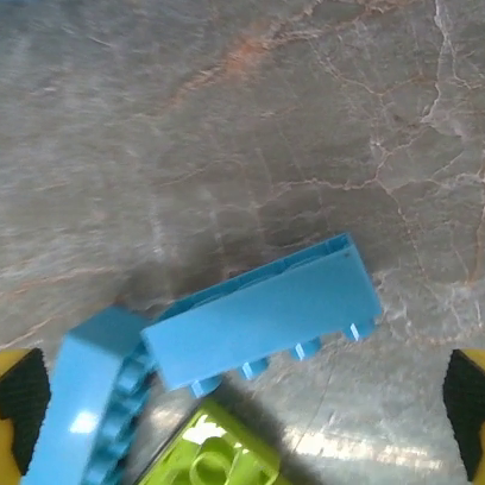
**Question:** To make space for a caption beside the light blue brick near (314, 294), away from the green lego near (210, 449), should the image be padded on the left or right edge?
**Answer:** right

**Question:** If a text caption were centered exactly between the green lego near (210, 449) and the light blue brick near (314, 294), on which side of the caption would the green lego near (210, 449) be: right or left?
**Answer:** left

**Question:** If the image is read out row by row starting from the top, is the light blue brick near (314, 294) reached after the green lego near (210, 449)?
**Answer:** no

